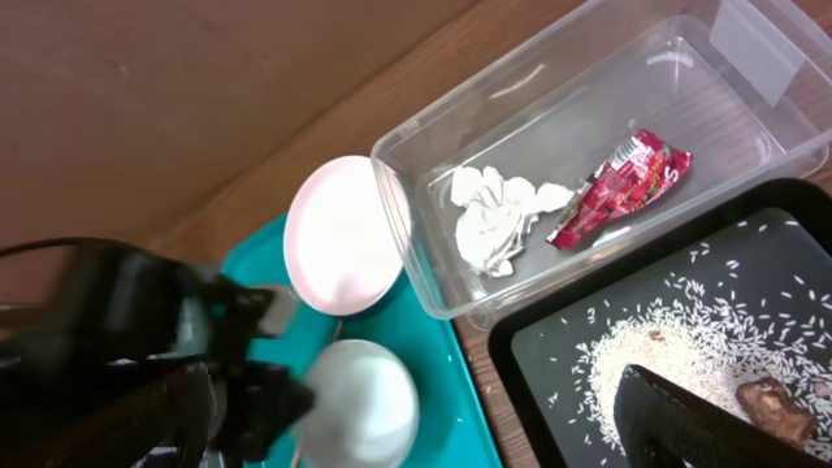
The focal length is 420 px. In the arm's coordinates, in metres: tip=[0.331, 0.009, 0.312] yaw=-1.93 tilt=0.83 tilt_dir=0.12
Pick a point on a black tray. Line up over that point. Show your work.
Black tray: at (546, 351)
Going straight down, the gripper lands at: (577, 363)
Offset right in the picture ≈ -0.025 m
Offset up in the picture ≈ 0.010 m
Picture right, in the arm's axes = (cos(yaw), sin(yaw)) = (cos(-1.93), sin(-1.93)) = (-0.352, -0.936)
Picture up, in the arm's axes = (-sin(yaw), cos(yaw)) = (0.936, -0.352)
Move = offset right × picture right + offset up × picture up = -0.025 × (-0.352, -0.936) + 0.010 × (0.936, -0.352) = (0.018, 0.020) m
New position = tip + move = (0.331, 0.009) + (0.018, 0.020) = (0.349, 0.029) m
Length of the move = √(0.018² + 0.020²) = 0.027 m
Lined up to begin with (within 0.02 m)? 0.027 ≥ 0.02, so no
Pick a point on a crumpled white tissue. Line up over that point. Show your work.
Crumpled white tissue: at (501, 213)
Going straight down, the gripper lands at: (577, 363)
Offset right in the picture ≈ -0.053 m
Offset up in the picture ≈ 0.137 m
Picture right, in the arm's axes = (cos(yaw), sin(yaw)) = (cos(-1.93), sin(-1.93)) = (-0.352, -0.936)
Picture up, in the arm's axes = (-sin(yaw), cos(yaw)) = (0.936, -0.352)
Move = offset right × picture right + offset up × picture up = -0.053 × (-0.352, -0.936) + 0.137 × (0.936, -0.352) = (0.147, 0.001) m
New position = tip + move = (0.331, 0.009) + (0.147, 0.001) = (0.478, 0.010) m
Length of the move = √(0.147² + 0.001²) = 0.147 m
Lined up to begin with (within 0.02 m)? 0.147 ≥ 0.02, so no
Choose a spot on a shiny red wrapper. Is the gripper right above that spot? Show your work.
Shiny red wrapper: at (622, 185)
Going straight down, the gripper lands at: (577, 363)
Offset right in the picture ≈ 0.054 m
Offset up in the picture ≈ 0.152 m
Picture right, in the arm's axes = (cos(yaw), sin(yaw)) = (cos(-1.93), sin(-1.93)) = (-0.352, -0.936)
Picture up, in the arm's axes = (-sin(yaw), cos(yaw)) = (0.936, -0.352)
Move = offset right × picture right + offset up × picture up = 0.054 × (-0.352, -0.936) + 0.152 × (0.936, -0.352) = (0.123, -0.104) m
New position = tip + move = (0.331, 0.009) + (0.123, -0.104) = (0.454, -0.095) m
Length of the move = √(0.123² + (-0.104)²) = 0.161 m
Lined up (within 0.02 m)? 0.161 ≥ 0.02, so no
